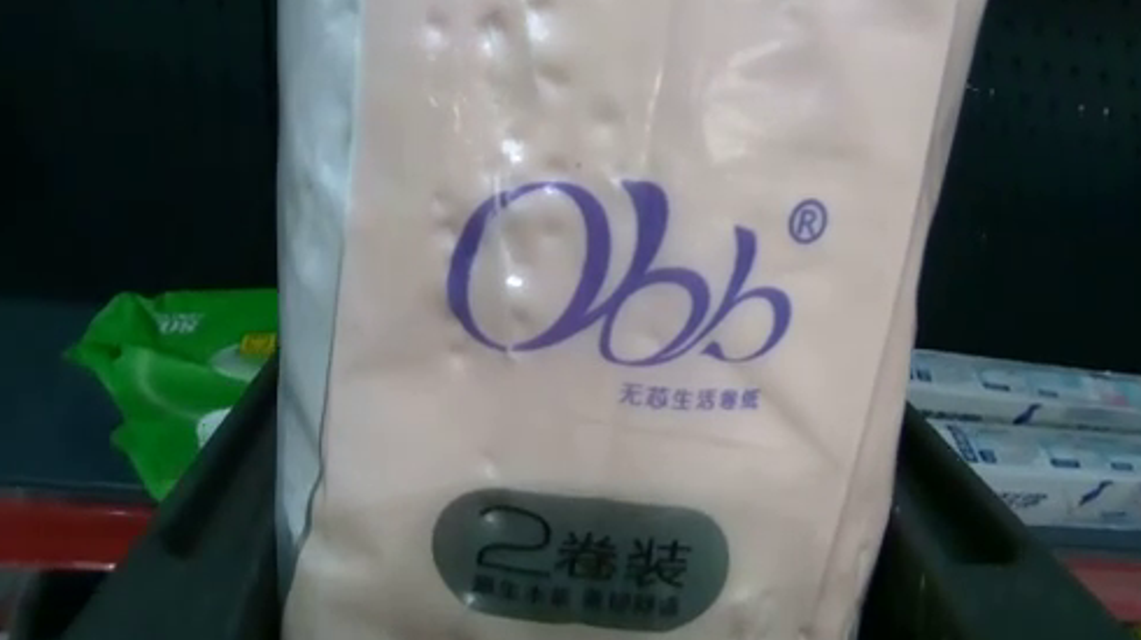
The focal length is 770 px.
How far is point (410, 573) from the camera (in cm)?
7.9
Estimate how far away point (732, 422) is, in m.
0.07
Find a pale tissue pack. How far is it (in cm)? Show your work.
Location: (1076, 478)
Opposite edges: (1083, 528), (1090, 430)
Apparent size = sqrt((1090 - 1083)^2 + (528 - 430)^2) = 98 px
Physical size ≈ 6.1 cm
Distance from the camera = focal length * physical size / apparent size = 770 * 6.1 / 98 = 47.9 cm
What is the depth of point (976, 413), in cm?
47.6
